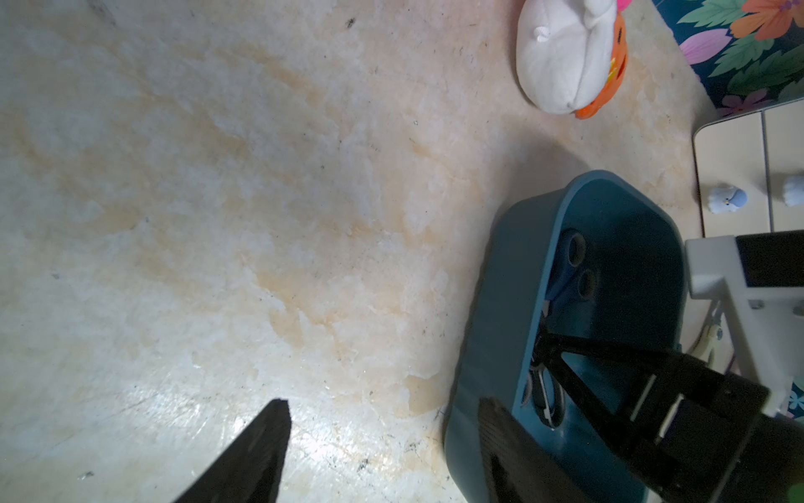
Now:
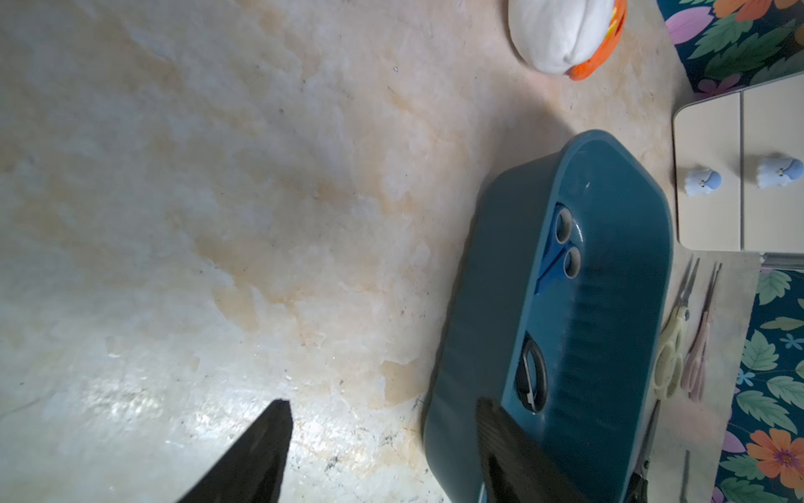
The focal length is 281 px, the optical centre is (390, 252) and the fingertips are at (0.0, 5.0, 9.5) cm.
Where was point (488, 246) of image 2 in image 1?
[500, 273]
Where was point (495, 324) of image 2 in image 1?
[506, 344]
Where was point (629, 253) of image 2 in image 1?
[642, 275]
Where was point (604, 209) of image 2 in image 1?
[614, 235]
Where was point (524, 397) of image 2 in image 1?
[540, 413]
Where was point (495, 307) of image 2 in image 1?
[506, 329]
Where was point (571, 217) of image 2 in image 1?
[585, 242]
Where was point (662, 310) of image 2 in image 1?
[680, 327]
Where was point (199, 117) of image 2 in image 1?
[261, 178]
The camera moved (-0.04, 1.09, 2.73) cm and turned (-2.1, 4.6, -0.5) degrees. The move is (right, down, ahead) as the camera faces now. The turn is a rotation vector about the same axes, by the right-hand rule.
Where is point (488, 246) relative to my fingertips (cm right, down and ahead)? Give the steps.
Same point in image 1: (500, 273)
Lens distortion: small, but non-square pixels can throw off triangulation
Estimated depth ≈ 18.4 cm
Right of the camera = (x - centre x) * depth / focal length = (488 - 390) * 18.4 / 281 = 6.4 cm
Down from the camera = (y - centre y) * depth / focal length = (246 - 252) * 18.4 / 281 = -0.4 cm
From the fingertips = (right, down, depth) - fingertips = (6.4, -0.4, 18.4) - (0.0, 5.0, 9.5) = (6.4, -5.4, 8.9) cm
Between the fingers? no
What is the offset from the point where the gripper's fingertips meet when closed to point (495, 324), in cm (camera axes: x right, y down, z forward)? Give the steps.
Same point in image 1: (506, 344)
Lens distortion: small
Without the rotation = (506, 344) rotated by (2.1, -4.6, 0.5) degrees = (479, 331)
Shift in x = 479 - 495 = -16 px
Pixels from centre = 479 - 390 = 89 px
Depth = (focal length * move right - pixels from centre * move ahead) / shift = (281 * (-0.04) - 89 * 2.73) / (-16) = (-11.24 - 242.97) / (-16) = -254.21 / (-16) = 15.9 cm
Right of the camera ≈ 6.0 cm
Down from the camera ≈ 3.8 cm
From the fingertips = (right, down, depth) - fingertips = (6.0, 3.8, 15.9) - (0.0, 5.0, 9.5) = (6.0, -1.2, 6.4) cm
Between the fingers? no
